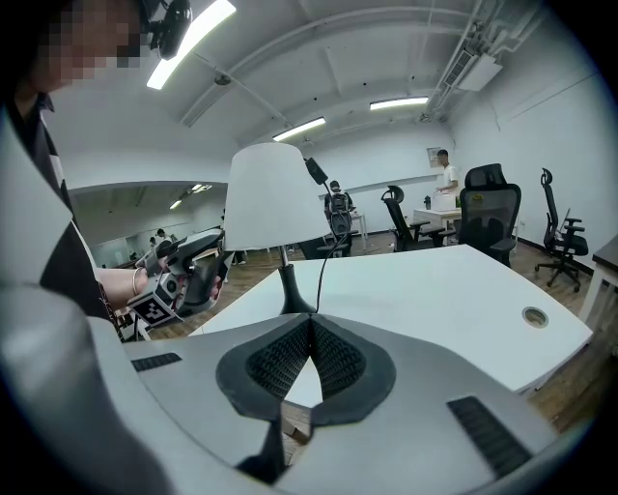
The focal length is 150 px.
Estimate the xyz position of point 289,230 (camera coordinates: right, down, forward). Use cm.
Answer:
(-3.3, -1.9, 22.2)

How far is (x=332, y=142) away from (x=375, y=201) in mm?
2050

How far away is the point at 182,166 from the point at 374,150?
4.41m

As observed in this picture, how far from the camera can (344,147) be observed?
3.59 m

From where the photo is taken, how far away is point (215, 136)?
2656mm

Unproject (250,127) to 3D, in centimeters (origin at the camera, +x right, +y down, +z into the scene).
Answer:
(-146.7, -282.7, 289.2)

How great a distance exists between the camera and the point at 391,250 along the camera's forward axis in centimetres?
257.2

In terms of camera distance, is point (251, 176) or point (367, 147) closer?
point (251, 176)

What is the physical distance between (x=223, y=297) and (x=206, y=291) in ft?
8.14

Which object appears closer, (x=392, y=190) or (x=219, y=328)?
(x=219, y=328)

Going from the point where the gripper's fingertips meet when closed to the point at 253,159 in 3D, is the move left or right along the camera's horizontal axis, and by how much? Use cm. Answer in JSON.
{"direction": "left", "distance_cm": 9.1}

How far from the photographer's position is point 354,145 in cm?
348.0

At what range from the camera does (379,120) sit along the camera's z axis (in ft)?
9.32

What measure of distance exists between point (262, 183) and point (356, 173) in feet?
13.56

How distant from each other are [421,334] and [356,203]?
411.5 cm

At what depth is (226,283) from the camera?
106.88 inches

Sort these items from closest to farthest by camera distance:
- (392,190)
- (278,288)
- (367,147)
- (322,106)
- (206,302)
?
(206,302)
(278,288)
(392,190)
(322,106)
(367,147)

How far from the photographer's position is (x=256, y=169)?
221mm

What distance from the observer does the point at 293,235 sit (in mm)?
223

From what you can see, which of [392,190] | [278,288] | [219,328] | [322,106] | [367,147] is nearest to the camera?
[219,328]

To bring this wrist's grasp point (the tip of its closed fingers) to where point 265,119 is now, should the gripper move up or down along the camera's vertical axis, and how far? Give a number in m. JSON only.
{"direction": "up", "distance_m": 2.929}

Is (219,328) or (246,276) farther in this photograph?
(246,276)

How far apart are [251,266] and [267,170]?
375.8 cm

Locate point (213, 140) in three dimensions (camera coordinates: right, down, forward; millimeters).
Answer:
(-2236, -2364, 2624)

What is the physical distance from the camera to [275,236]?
21.6cm

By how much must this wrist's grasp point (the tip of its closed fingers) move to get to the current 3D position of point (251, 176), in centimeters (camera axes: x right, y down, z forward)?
(-9.1, -16.3, 11.4)

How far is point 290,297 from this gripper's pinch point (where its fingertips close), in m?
0.23
